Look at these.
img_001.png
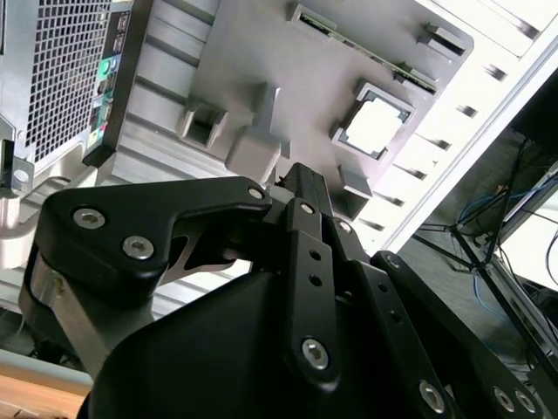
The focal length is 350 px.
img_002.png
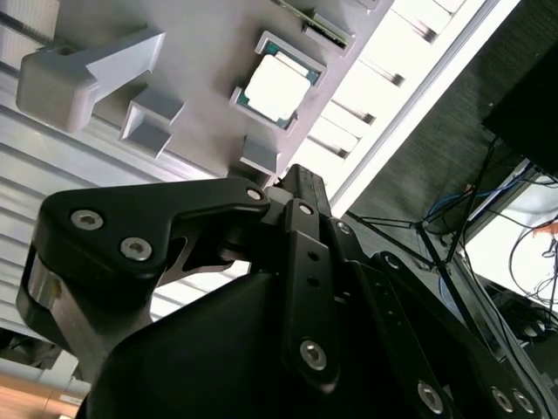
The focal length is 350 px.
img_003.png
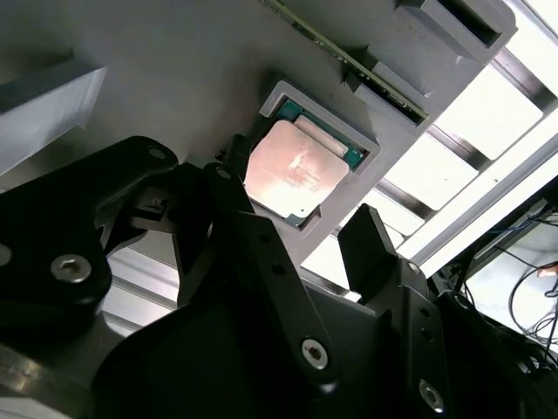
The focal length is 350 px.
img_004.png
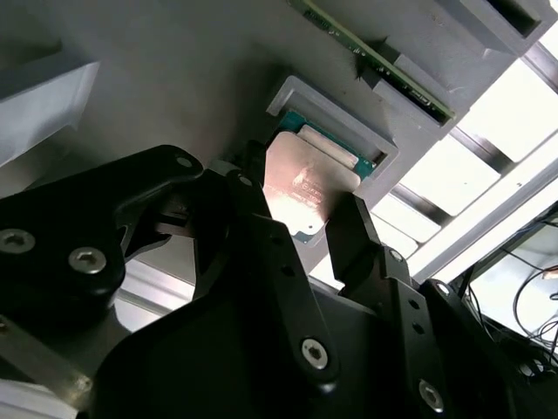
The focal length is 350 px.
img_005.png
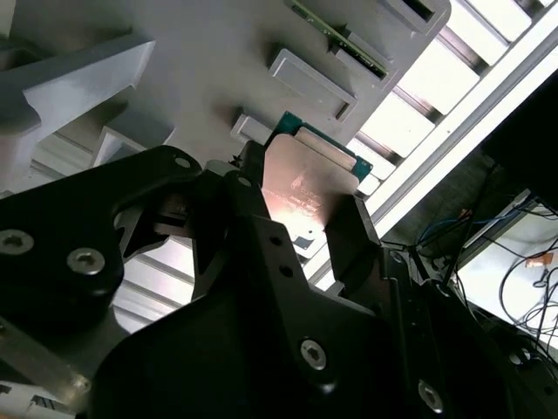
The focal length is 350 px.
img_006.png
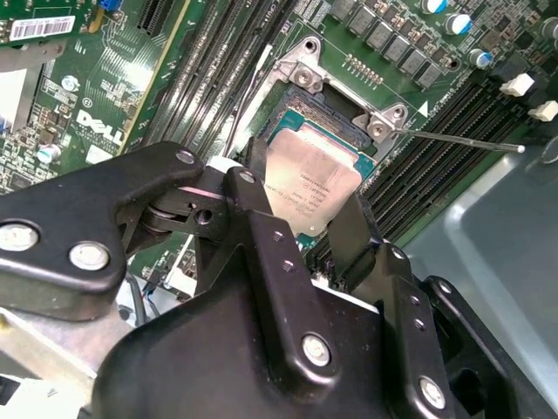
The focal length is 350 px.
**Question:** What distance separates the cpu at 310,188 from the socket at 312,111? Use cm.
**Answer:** 4.9 centimetres

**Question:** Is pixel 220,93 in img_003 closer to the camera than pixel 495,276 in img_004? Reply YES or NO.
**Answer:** YES

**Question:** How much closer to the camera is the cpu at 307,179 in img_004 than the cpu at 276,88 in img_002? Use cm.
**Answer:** 13.0 centimetres

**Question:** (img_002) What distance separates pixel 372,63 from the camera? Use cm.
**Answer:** 28.6 centimetres

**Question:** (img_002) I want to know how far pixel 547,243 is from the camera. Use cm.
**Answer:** 127.7 centimetres

